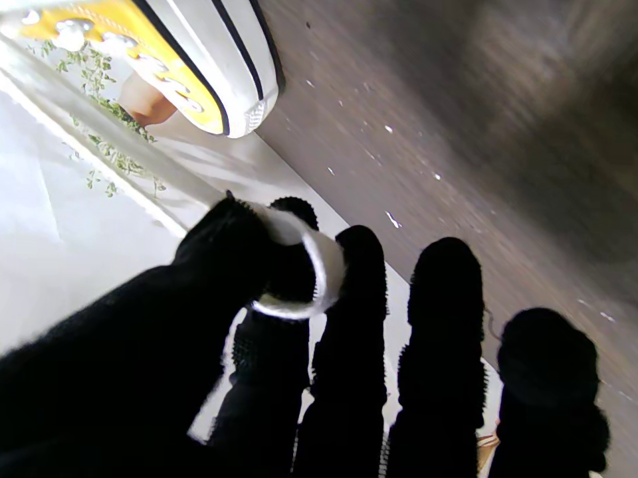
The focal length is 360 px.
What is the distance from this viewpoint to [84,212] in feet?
1.790

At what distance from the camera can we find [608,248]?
0.242 ft

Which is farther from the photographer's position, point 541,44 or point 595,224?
point 595,224

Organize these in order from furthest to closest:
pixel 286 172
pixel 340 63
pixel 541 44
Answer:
pixel 286 172, pixel 340 63, pixel 541 44

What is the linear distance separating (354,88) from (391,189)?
0.230 ft

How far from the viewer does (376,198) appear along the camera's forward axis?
0.753ft

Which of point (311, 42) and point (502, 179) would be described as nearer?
point (502, 179)

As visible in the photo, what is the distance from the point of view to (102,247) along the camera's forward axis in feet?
1.770

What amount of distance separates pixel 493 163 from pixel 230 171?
0.465 metres

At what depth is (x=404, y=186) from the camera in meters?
0.159

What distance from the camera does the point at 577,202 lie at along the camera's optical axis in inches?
2.80

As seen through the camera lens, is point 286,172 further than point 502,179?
Yes

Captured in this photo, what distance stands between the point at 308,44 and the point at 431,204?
0.075 meters

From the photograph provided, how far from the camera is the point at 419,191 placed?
14.9cm

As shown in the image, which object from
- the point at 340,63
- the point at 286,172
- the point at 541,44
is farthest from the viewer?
the point at 286,172

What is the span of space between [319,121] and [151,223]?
0.417 metres

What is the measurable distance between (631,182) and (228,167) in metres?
0.500

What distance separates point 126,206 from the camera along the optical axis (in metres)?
0.539

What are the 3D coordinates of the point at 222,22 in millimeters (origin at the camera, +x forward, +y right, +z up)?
(132, -33, 75)

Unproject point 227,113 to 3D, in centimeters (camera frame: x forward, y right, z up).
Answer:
(17.9, -4.3, 5.9)

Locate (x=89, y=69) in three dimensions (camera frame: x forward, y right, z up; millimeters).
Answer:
(537, -317, 235)

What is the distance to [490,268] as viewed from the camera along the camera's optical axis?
15.2 centimetres

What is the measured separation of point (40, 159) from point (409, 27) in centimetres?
64.2
